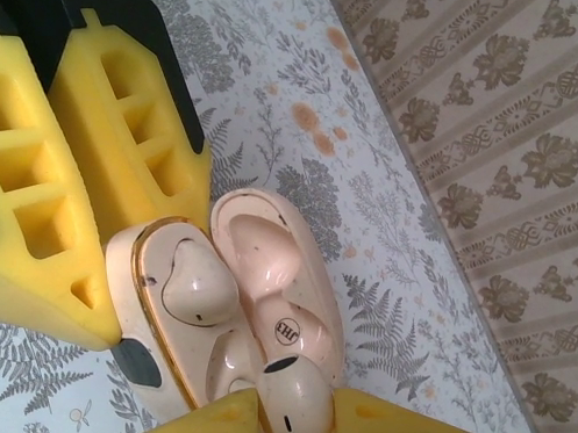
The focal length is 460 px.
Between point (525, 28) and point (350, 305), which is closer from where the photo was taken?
point (350, 305)

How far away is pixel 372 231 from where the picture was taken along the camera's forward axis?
0.564m

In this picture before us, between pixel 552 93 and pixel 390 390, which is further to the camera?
pixel 552 93

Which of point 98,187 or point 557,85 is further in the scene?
point 557,85

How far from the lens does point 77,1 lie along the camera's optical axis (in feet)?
0.316

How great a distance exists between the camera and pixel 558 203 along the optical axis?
0.552m

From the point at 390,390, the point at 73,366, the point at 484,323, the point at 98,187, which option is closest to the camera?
the point at 98,187

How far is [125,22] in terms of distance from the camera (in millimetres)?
105

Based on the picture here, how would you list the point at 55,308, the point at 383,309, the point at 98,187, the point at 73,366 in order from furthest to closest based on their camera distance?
the point at 383,309, the point at 73,366, the point at 98,187, the point at 55,308

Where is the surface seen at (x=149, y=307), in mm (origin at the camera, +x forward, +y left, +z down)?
(87, 27, 18)

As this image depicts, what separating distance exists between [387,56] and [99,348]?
0.698 meters

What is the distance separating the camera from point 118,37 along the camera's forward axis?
0.103m

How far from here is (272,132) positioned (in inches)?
21.11

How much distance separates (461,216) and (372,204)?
0.160m

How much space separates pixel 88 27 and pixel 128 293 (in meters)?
0.057

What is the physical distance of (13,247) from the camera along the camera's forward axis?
81 millimetres

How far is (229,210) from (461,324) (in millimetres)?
557

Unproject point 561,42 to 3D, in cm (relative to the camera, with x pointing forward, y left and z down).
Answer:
(52.7, -31.2, -20.0)

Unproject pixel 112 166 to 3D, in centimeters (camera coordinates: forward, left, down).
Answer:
(10.4, 4.0, -1.1)

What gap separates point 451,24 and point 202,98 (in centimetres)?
36.1

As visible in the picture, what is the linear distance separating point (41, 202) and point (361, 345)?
0.440 metres

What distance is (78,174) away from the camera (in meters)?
0.092

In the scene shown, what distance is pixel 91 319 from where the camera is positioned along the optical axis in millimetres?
90
